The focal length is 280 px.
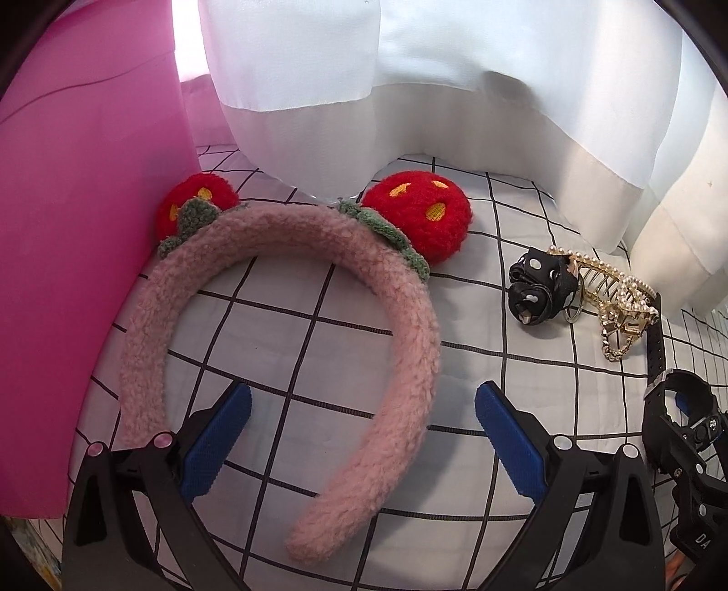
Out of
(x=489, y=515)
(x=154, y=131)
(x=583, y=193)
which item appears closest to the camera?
(x=489, y=515)

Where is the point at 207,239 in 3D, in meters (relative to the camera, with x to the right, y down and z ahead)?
(-0.078, -0.033, 0.121)

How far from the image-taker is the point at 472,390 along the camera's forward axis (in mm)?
114

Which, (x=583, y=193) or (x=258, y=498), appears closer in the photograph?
(x=258, y=498)

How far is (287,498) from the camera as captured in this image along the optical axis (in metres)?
0.090

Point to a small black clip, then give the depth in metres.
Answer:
(539,291), 0.110 metres

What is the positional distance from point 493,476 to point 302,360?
10.0 centimetres

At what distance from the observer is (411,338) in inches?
3.85

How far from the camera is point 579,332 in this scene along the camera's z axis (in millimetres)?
127

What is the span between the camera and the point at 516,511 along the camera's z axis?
3.27 inches

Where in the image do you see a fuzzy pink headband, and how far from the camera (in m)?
[401,328], 0.104 m

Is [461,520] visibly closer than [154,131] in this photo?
Yes

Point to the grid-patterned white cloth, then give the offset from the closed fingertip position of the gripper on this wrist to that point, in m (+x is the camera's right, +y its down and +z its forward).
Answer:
(319, 346), offset (-0.020, -0.016, -0.006)

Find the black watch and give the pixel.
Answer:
[674,400]

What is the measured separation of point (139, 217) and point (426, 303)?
175 mm

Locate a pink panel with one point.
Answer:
(68,282)

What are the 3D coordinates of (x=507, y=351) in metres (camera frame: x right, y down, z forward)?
(0.070, 0.023, 0.123)

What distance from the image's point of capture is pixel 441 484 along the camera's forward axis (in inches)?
3.66

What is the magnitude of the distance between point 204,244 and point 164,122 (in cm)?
9.8

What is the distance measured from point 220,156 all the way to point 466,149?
22.4cm

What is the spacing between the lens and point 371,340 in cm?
12.6

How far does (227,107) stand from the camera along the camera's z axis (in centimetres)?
14.1
